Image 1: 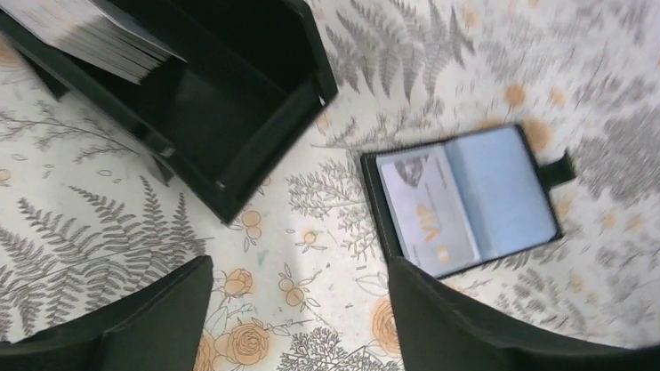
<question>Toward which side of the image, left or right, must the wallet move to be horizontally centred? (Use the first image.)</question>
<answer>Left</answer>
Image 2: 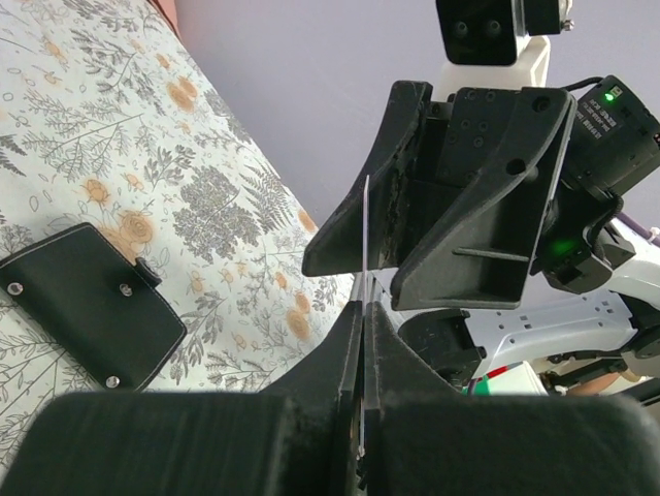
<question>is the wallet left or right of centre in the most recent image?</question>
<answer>Left</answer>
